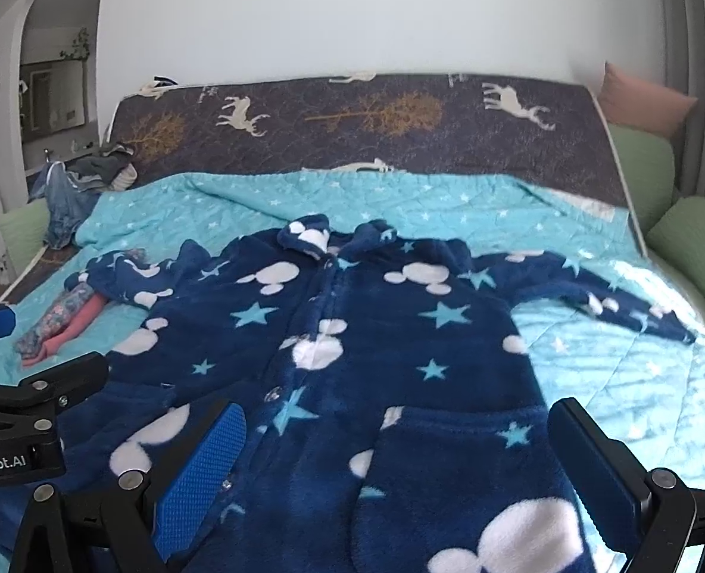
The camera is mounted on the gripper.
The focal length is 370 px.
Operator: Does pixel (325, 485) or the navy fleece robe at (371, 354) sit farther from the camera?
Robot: From the camera's viewpoint, the farther of pixel (325, 485) and the navy fleece robe at (371, 354) is the navy fleece robe at (371, 354).
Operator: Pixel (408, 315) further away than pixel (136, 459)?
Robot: Yes.
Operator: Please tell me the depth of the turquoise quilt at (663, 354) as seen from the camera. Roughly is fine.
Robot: Judging by eye, the turquoise quilt at (663, 354) is 14 inches from the camera.
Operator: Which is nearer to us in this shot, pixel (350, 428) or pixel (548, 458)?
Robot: Between pixel (350, 428) and pixel (548, 458), the one closer to the camera is pixel (548, 458).
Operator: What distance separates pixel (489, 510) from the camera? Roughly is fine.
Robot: Pixel (489, 510) has a depth from the camera of 7 inches.
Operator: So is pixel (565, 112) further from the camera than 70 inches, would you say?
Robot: No.
